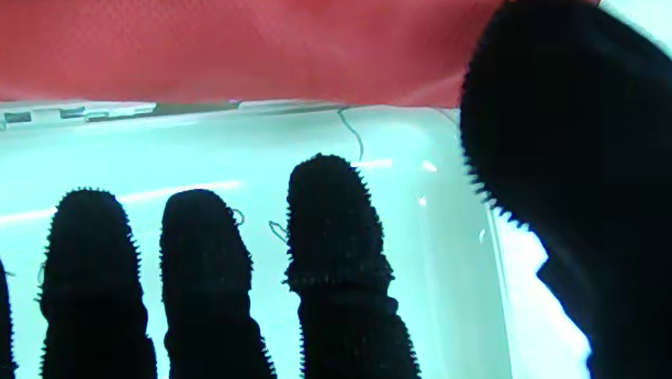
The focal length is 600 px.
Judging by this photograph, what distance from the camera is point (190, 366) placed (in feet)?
0.328

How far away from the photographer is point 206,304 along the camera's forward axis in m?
0.106

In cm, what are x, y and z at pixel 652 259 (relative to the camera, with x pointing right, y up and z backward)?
(3.1, -0.7, -6.6)

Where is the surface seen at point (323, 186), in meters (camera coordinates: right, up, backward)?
(-0.003, 0.000, -0.119)

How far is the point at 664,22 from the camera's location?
55.1 centimetres

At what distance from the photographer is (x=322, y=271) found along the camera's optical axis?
0.112 m

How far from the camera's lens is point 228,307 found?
0.107 m

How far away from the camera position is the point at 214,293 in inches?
4.22

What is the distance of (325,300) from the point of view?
0.360ft

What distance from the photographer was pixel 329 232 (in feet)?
0.376

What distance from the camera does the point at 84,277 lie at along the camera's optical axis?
97 millimetres
